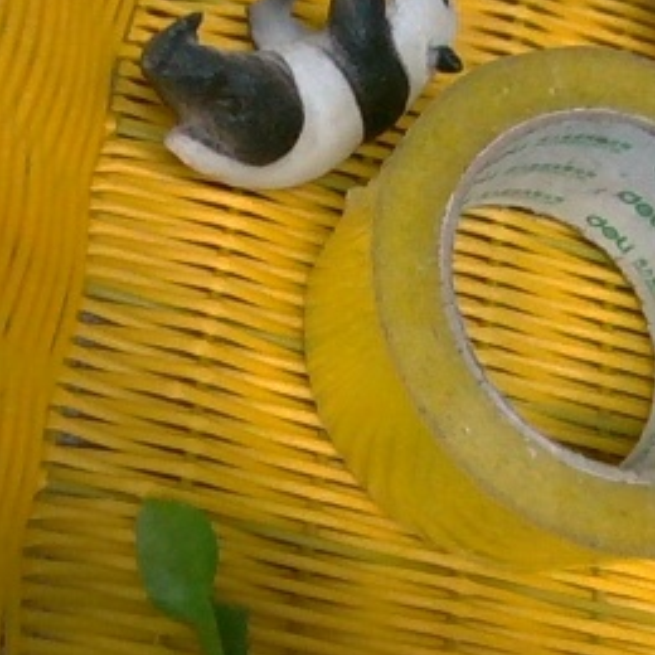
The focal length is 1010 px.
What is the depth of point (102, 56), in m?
0.241
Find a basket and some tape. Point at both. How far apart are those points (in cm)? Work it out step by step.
Basket: pixel (59, 321), depth ≈ 22.5 cm
Tape: pixel (608, 144), depth ≈ 22.2 cm
Difference across the image ≈ 12.8 cm
Depth difference = 22.5 − 22.2 = 0.3 cm
Straight-line distance = √(difference across the image² + depth difference²) = √(12.8² + 0.3²) = 12.8 cm
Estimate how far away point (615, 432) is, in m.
0.248
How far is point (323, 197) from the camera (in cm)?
25.2
